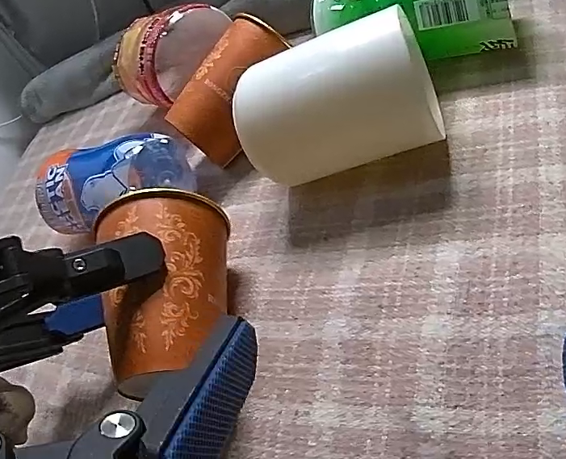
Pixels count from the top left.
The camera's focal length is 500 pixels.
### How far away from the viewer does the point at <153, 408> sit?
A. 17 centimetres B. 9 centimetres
B.

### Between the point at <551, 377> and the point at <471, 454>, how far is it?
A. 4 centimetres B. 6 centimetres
A.

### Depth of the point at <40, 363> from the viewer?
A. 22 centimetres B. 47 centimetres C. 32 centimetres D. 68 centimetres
C.

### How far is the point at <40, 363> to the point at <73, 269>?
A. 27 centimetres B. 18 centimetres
B.

